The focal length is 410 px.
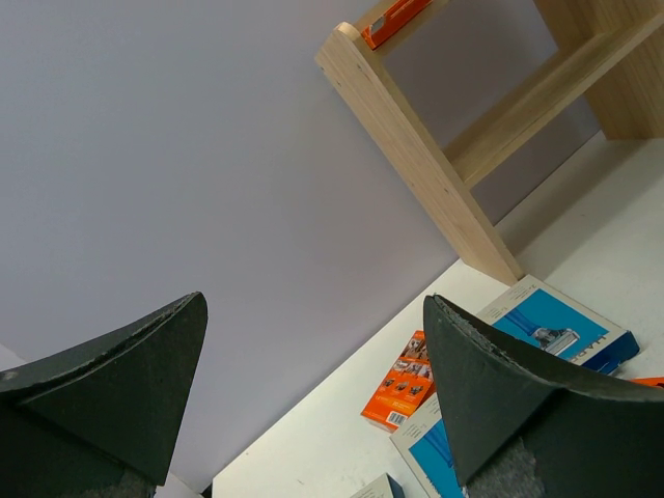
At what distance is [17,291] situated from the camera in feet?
2.16

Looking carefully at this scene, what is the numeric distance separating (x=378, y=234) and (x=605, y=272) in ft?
1.23

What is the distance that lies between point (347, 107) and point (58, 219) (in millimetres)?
515

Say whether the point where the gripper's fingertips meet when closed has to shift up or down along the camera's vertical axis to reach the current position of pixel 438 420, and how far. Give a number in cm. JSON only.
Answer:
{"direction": "down", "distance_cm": 19.6}

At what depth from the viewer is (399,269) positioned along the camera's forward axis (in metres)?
0.82

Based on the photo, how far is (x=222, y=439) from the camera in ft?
2.65

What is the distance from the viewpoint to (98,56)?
0.61 metres

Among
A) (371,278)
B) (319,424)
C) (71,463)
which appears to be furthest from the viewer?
(371,278)

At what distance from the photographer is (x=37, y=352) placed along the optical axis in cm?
68.7

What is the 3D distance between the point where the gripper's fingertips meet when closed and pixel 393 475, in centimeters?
48.6

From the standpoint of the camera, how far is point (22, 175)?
62.2 cm

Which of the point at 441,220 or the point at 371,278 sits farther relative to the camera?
the point at 371,278

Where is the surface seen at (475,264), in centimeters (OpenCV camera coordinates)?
(26.7, 1.9, 74.5)

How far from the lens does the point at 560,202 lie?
76.0 cm

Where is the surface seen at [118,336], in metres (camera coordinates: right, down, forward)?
(-0.052, 0.020, 0.099)

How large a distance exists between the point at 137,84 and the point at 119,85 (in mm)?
26

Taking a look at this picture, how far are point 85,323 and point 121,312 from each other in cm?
6.1

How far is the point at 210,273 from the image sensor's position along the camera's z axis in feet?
2.39

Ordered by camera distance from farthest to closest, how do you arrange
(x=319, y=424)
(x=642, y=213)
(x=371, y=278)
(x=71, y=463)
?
(x=371, y=278)
(x=319, y=424)
(x=642, y=213)
(x=71, y=463)

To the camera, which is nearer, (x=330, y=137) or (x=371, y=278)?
(x=330, y=137)

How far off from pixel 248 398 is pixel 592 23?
90.5 centimetres

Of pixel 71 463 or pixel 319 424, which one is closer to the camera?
pixel 71 463

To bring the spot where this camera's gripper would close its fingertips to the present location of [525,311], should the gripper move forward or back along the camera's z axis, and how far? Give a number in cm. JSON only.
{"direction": "forward", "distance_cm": 41.3}

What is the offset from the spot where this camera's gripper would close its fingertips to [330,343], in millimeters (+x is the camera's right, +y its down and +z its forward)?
(6, 164, 670)

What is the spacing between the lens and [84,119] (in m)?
0.63

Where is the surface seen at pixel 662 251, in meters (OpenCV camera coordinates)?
(0.437, -0.003, 0.529)

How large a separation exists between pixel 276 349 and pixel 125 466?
719mm
